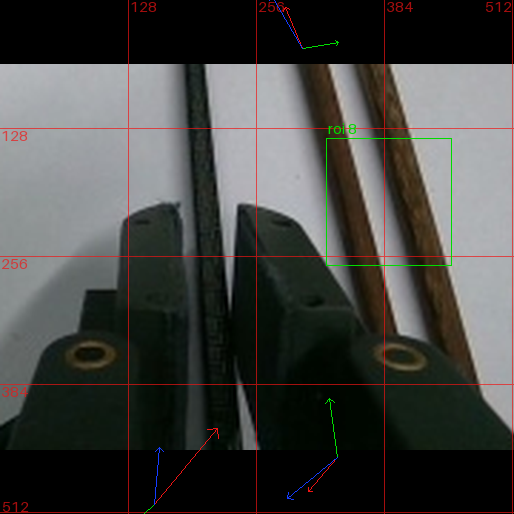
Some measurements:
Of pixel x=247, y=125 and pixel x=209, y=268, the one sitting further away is pixel x=247, y=125.
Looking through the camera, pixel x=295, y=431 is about 0.078 m away.
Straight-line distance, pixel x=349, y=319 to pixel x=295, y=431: 0.016 m.
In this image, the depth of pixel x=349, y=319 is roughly 0.075 m.
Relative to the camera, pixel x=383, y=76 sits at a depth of 0.144 m.
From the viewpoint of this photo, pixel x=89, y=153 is 0.123 m away.
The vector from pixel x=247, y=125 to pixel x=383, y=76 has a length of 0.034 m.
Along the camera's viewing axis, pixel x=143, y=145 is 0.127 m out.
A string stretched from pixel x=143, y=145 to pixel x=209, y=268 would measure 0.039 m.
